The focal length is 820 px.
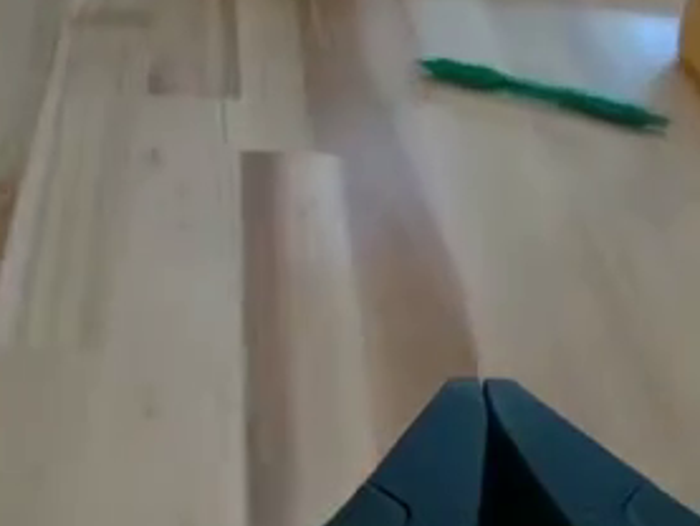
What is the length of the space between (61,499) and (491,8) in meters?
0.383

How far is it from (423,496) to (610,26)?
499 mm

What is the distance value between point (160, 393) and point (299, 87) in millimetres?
194

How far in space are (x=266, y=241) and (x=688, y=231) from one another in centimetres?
20.0

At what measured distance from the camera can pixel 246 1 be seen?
468 mm

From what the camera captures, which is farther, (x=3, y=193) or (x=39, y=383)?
(x=3, y=193)

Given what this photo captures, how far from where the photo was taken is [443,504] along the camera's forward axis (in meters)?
0.069

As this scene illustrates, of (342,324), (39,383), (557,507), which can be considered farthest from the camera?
(342,324)

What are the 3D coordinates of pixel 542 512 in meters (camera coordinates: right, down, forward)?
(0.017, 0.022, 0.073)

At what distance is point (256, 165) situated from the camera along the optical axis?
369mm

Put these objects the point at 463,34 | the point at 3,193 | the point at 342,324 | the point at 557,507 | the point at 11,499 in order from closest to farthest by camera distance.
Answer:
the point at 557,507 < the point at 11,499 < the point at 342,324 < the point at 3,193 < the point at 463,34

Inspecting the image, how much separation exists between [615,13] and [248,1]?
0.776ft

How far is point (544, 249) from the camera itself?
0.356 m

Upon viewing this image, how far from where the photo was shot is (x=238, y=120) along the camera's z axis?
1.281ft

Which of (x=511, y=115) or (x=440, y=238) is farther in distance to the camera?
(x=511, y=115)

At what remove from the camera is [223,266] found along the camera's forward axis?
32.3 centimetres

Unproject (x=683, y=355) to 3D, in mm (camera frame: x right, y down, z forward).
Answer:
(136, 37, 323)

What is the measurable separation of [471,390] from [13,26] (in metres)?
0.388

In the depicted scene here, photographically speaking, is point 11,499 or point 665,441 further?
point 665,441

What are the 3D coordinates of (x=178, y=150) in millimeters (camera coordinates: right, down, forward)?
(-75, -50, 368)

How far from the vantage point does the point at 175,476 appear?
0.259 metres

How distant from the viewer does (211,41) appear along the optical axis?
43.4 centimetres

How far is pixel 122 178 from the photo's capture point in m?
0.351
